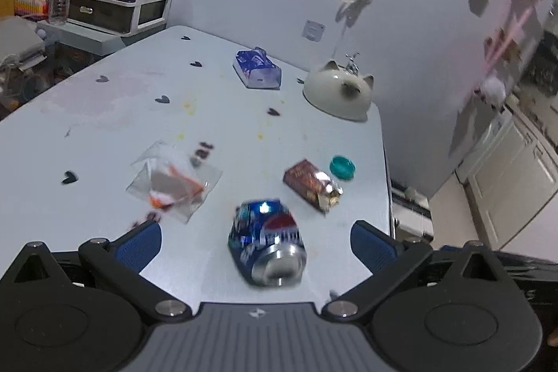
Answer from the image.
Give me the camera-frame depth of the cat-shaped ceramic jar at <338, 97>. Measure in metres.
0.649 m
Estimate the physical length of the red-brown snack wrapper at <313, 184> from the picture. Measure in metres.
0.093 m
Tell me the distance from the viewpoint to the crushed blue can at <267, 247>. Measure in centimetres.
30.8 cm
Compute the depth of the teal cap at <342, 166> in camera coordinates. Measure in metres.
0.523 m
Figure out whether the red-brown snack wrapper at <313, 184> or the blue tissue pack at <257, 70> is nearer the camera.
the red-brown snack wrapper
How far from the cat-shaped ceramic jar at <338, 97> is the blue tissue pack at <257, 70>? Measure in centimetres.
19.8 cm
